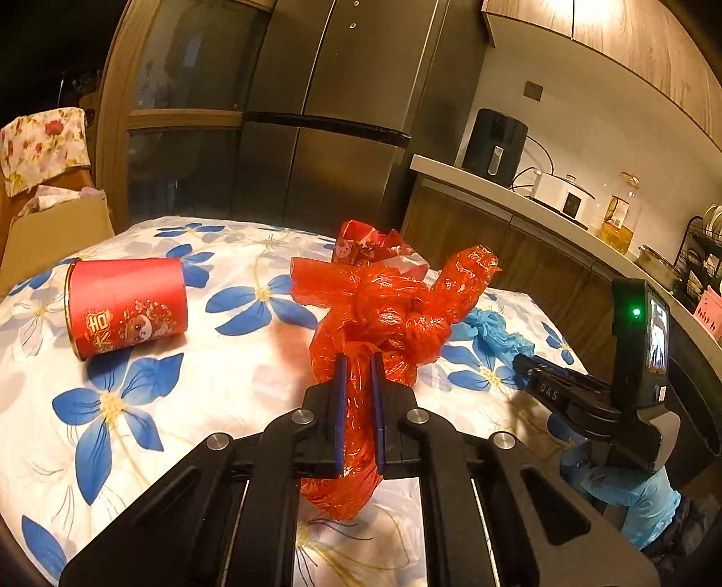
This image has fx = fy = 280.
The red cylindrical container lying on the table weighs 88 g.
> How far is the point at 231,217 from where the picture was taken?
111.6 cm from the camera.
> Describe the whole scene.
A black gripper reaches over a table in a kitchen, with a knotted red plastic bag between its jaws. A red cylindrical container lies on its side to the left, and a second gripper is held by a blue-gloved hand on the right. Behind the table are a large dark metallic refrigerator and a counter with appliances.
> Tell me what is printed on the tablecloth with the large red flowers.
Its large flowers are blue, not red.
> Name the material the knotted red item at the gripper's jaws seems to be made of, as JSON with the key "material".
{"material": "plastic"}
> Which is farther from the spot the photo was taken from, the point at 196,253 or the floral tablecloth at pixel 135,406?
The point at 196,253 is farther.
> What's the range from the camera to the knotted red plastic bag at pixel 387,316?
Looks like 12.7 cm.
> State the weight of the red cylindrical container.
88 g
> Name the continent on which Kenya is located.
Kenya is located in Africa.
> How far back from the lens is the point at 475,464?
6.2 cm or so.
